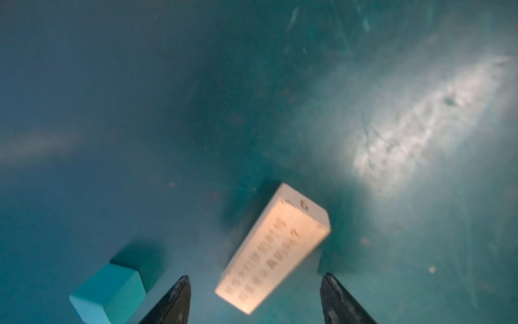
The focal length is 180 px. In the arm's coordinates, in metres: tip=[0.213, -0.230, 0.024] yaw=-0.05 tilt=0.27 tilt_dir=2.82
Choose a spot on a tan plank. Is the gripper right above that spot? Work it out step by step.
Tan plank: at (273, 248)
Spot straight below the gripper: (253, 284)
Error right in the image ≈ 0.009 m
Error up in the image ≈ 0.024 m
Image right, in the arm's axes = (cos(yaw), sin(yaw)) = (cos(-0.05), sin(-0.05)) = (0.999, -0.050)
Image up, in the arm's axes = (-sin(yaw), cos(yaw)) = (0.050, 0.999)
Move = error right × image right + error up × image up = 0.009 × (0.999, -0.050) + 0.024 × (0.050, 0.999) = (0.010, 0.024) m
Goal = tip + move = (0.213, -0.230) + (0.010, 0.024) = (0.223, -0.206) m
Distance to move = √(0.010² + 0.024²) = 0.026 m
Lined up (within 0.02 m)? 0.026 ≥ 0.02, so no
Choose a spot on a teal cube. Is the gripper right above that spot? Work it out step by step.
Teal cube: at (108, 292)
Spot straight below the gripper: (253, 284)
Error right in the image ≈ -0.105 m
Error up in the image ≈ -0.032 m
Image right, in the arm's axes = (cos(yaw), sin(yaw)) = (cos(-0.05), sin(-0.05)) = (0.999, -0.050)
Image up, in the arm's axes = (-sin(yaw), cos(yaw)) = (0.050, 0.999)
Move = error right × image right + error up × image up = -0.105 × (0.999, -0.050) + (-0.032) × (0.050, 0.999) = (-0.106, -0.027) m
Goal = tip + move = (0.213, -0.230) + (-0.106, -0.027) = (0.107, -0.257) m
Distance to move = √((-0.106)² + (-0.027)²) = 0.109 m
Lined up (within 0.02 m)? 0.109 ≥ 0.02, so no
